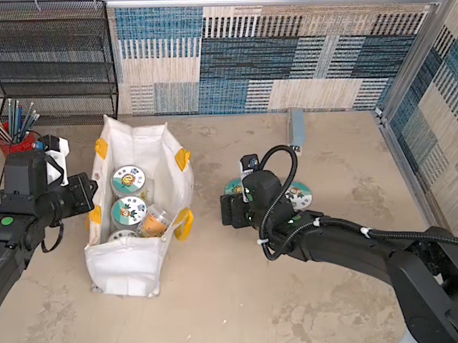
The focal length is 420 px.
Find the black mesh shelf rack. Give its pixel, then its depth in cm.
(11, 49), 109.0 cm
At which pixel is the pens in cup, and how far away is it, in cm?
(19, 125), 106.6 cm
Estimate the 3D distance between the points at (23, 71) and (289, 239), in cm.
83.2
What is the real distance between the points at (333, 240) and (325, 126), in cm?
68.5
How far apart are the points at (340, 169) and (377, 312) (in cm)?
38.2
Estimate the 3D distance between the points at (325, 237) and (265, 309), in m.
0.321
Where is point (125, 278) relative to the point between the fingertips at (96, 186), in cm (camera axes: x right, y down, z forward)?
4.8, 20.1, 7.4
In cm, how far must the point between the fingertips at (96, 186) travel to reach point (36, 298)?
30.3
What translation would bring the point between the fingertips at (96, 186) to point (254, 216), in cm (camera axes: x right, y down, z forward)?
30.4, 5.8, -1.9
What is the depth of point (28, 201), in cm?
60.6
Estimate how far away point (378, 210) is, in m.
1.027
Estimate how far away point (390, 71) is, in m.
1.166
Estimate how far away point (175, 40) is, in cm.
108.1
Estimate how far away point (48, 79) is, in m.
1.154
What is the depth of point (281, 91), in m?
1.216
